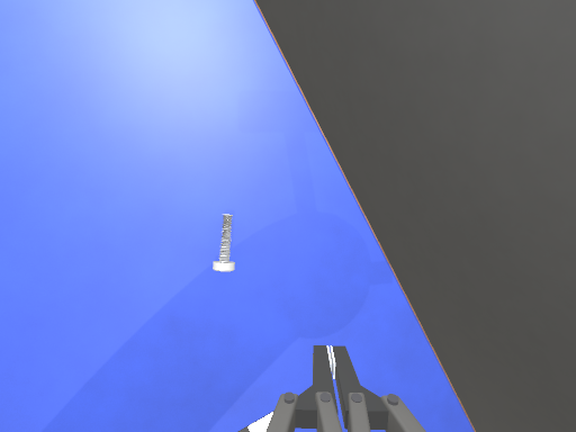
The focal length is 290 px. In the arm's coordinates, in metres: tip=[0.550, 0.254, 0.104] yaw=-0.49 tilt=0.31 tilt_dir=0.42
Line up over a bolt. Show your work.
Bolt: pixel (225, 248)
Going straight down, the gripper lands at: (302, 317)
Error right in the picture ≈ -0.059 m
Error up in the picture ≈ 0.055 m
Picture right, in the arm's axes = (cos(yaw), sin(yaw)) = (cos(-0.49), sin(-0.49)) = (0.882, -0.471)
Picture up, in the arm's axes = (-sin(yaw), cos(yaw)) = (0.471, 0.882)
Move = error right × picture right + error up × picture up = -0.059 × (0.882, -0.471) + 0.055 × (0.471, 0.882) = (-0.026, 0.076) m
Goal = tip + move = (0.550, 0.254) + (-0.026, 0.076) = (0.524, 0.330) m
Distance to move = √((-0.026)² + 0.076²) = 0.080 m
Lined up before the move (within 0.02 m)? 0.080 ≥ 0.02, so no
